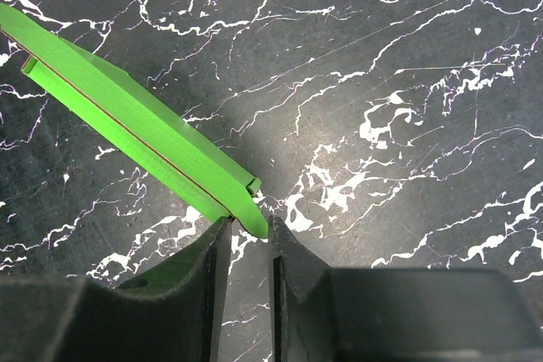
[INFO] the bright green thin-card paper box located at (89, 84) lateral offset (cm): left 7
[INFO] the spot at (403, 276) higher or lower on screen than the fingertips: lower
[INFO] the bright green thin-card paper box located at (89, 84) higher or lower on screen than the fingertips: higher
